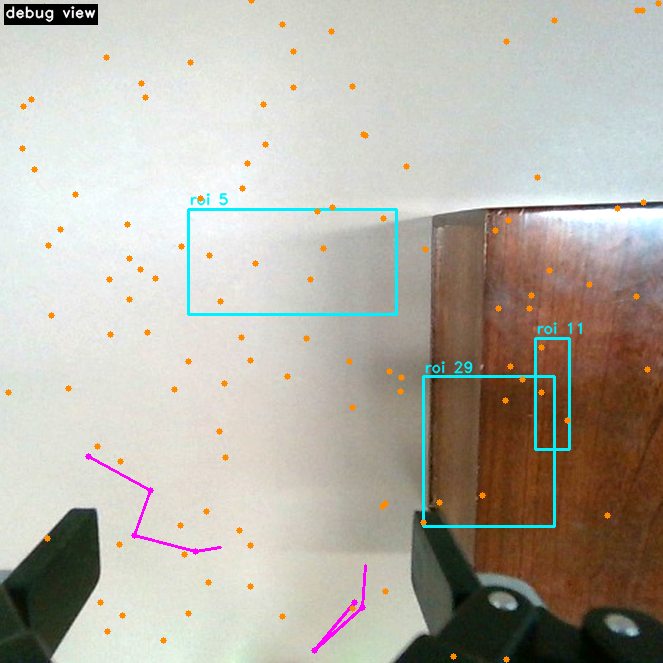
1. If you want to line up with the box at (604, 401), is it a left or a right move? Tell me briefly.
Easy: right.
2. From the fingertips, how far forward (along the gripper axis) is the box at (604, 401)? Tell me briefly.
About 226 mm along the axis.
